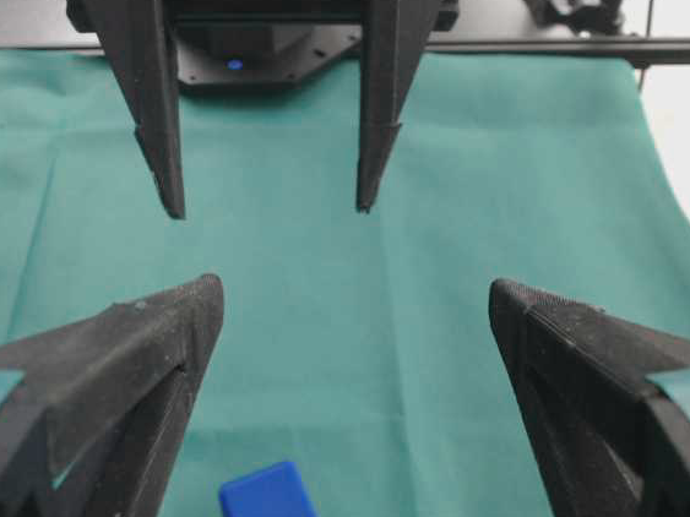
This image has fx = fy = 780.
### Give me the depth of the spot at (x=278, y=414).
The depth of the spot at (x=278, y=414) is 461 mm.

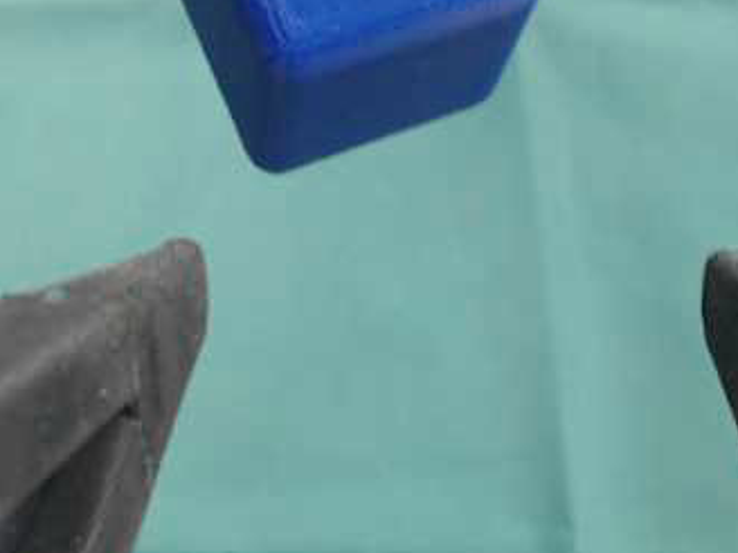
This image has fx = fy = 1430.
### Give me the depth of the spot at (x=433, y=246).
The depth of the spot at (x=433, y=246) is 536 mm.

